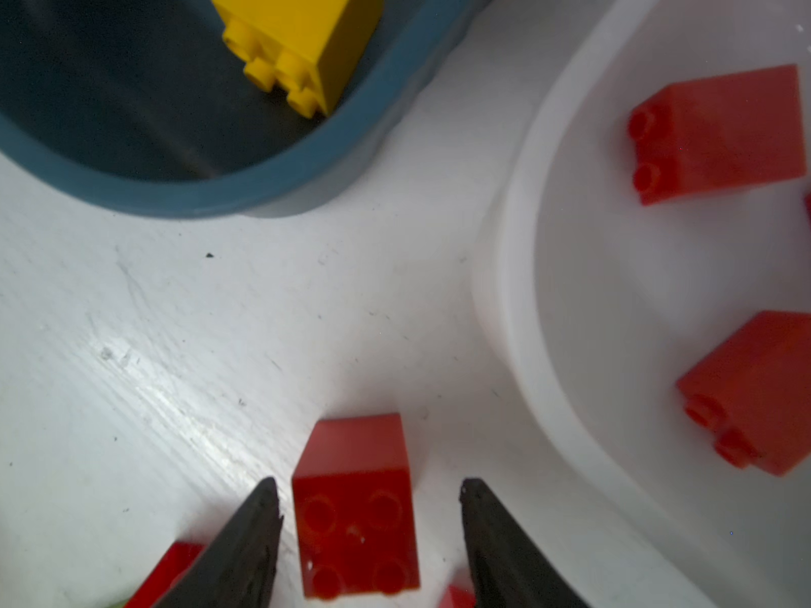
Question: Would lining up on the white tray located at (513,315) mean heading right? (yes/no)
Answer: Yes

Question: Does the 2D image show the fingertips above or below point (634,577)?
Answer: Above

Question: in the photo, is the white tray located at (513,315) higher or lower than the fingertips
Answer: Higher

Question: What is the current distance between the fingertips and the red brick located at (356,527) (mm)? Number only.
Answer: 8

